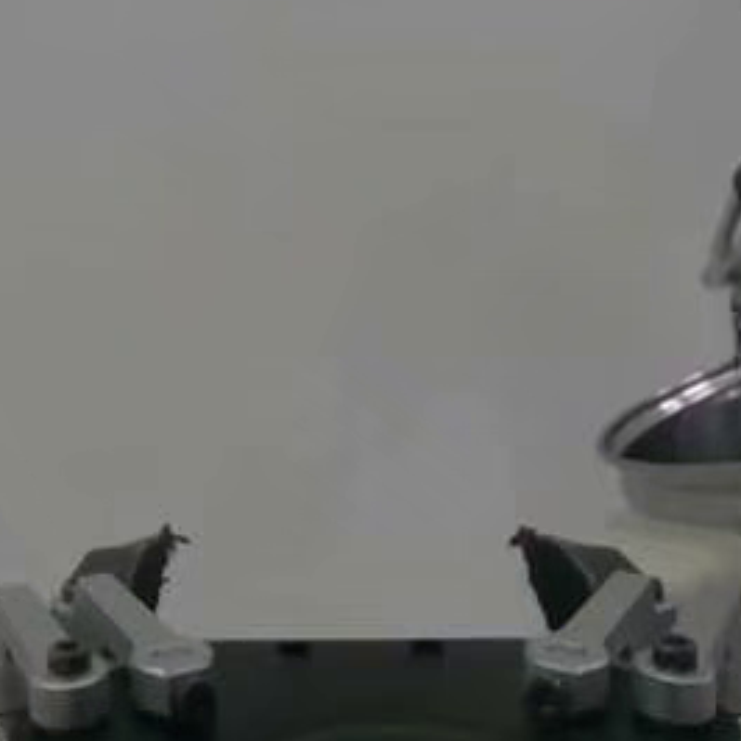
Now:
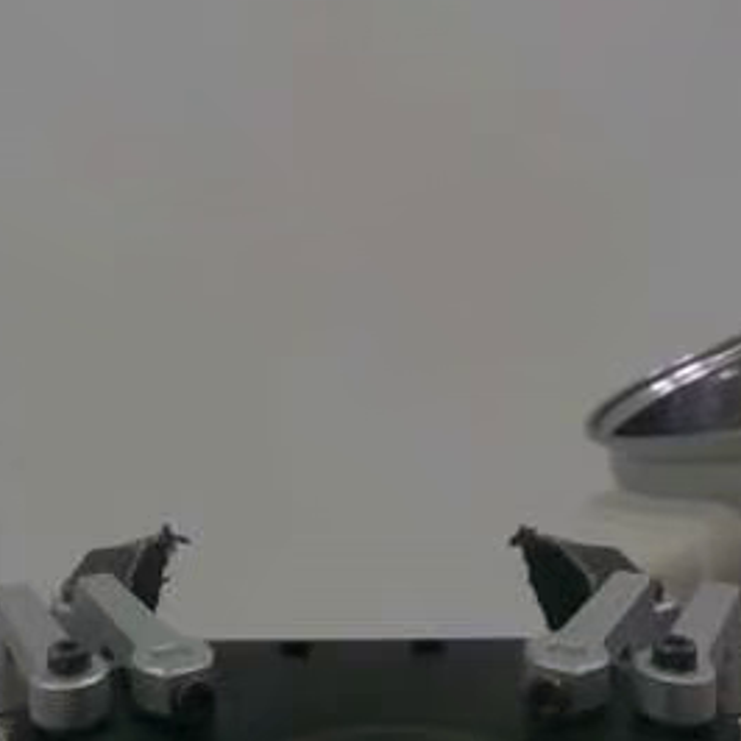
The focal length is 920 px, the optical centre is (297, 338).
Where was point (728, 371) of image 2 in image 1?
[736, 390]
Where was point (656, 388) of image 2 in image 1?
[664, 407]
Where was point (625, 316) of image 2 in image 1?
[630, 329]
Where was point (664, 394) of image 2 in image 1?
[673, 412]
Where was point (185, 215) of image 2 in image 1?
[195, 225]
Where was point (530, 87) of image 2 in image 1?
[539, 101]
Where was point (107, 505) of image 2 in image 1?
[115, 512]
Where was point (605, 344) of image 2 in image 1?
[610, 356]
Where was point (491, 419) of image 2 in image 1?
[496, 430]
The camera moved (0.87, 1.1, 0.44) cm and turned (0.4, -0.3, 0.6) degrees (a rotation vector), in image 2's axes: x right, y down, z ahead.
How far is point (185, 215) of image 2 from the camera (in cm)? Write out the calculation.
In image 1: (195, 225)
Lens distortion: small
Without the rotation = (195, 225) rotated by (-0.4, 0.3, -0.6) degrees = (199, 233)
Shift in y = 233 − 215 = 18 px
Pixels from centre = 233 − 338 = -105 px
Depth = (focal length × move down − pixels from centre × move ahead) ÷ shift = (920 × 1.1 − (-105) × 0.44) ÷ 18 = (1012 − (-46.2)) ÷ 18 = 1058.2 ÷ 18 = 58.8 cm
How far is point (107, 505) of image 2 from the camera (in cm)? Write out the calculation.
In image 1: (115, 512)
Lens distortion: small
Without the rotation = (115, 512) rotated by (-0.4, 0.3, -0.6) degrees = (122, 520)
Shift in x = 122 − 107 = 15 px
Pixels from centre = 122 − 297 = -175 px
Depth = (focal length × move right − pixels from centre × move ahead) ÷ shift = (920 × 0.87 − (-175) × 0.44) ÷ 15 = (800.4 − (-77)) ÷ 15 = 877.4 ÷ 15 = 58.5 cm
